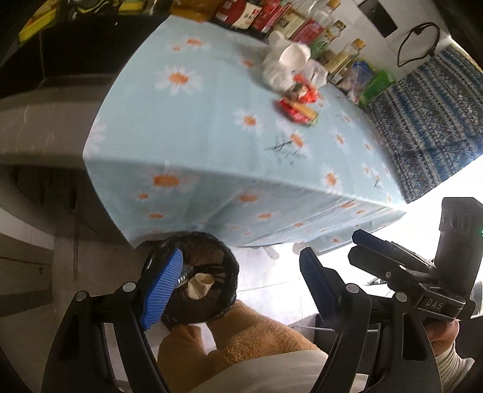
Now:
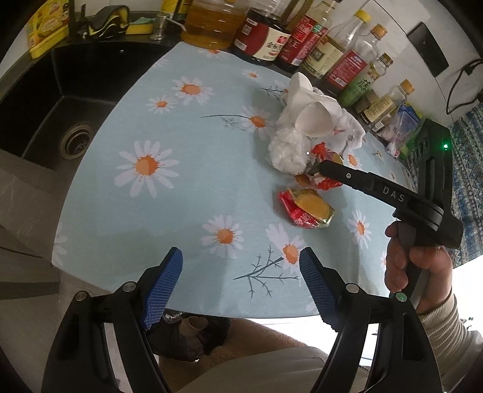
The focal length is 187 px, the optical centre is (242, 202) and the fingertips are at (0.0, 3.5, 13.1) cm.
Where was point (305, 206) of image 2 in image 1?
[298, 107]
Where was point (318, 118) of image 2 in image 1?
[296, 56]
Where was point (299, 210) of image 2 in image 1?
[294, 110]
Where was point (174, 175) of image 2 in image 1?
[202, 84]
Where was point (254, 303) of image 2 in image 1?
[283, 170]
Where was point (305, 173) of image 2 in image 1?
[292, 89]
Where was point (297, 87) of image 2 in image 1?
[277, 37]
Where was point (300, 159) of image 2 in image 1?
[288, 77]
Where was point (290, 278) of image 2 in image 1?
[301, 157]
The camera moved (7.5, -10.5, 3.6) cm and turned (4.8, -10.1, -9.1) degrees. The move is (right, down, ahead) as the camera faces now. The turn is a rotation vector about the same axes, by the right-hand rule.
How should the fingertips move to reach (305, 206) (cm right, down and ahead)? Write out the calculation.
In image 1: (298, 107)
Lens distortion: too large to triangulate
Depth by eye ≈ 19.4 cm
Right of the camera ≈ 6.9 cm
Down from the camera ≈ 0.4 cm
From the fingertips = (right, down, depth) - fingertips = (6.9, 0.4, 19.4) - (0.0, 3.5, 13.1) = (6.9, -3.1, 6.3) cm
Would the fingertips close on that exact spot? no
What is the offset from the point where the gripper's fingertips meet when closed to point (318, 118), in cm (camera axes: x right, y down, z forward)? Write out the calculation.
In image 1: (296, 56)
Lens distortion: too large to triangulate
Depth by eye ≈ 19.1 cm
Right of the camera ≈ 9.0 cm
Down from the camera ≈ -9.8 cm
From the fingertips = (right, down, depth) - fingertips = (9.0, -9.8, 19.1) - (0.0, 3.5, 13.1) = (9.0, -13.3, 6.0) cm
Would the fingertips close on that exact spot? no
